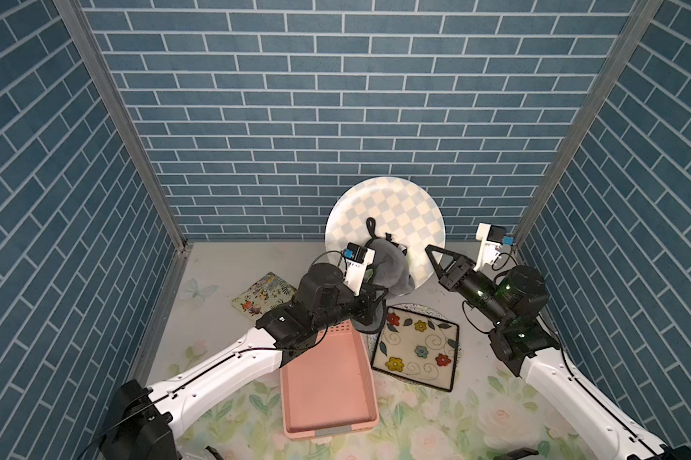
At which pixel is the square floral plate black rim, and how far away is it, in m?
(422, 349), 0.956 m
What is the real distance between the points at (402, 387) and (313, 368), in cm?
23.5
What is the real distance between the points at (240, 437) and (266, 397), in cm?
10.5
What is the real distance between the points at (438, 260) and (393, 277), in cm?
9.8
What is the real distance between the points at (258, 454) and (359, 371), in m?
0.310
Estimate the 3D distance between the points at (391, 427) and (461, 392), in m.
0.206
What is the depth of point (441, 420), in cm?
85.2
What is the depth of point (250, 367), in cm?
50.1
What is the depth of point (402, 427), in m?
0.837
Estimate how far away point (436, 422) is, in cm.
85.1
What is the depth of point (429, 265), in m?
0.712
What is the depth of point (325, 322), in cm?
61.4
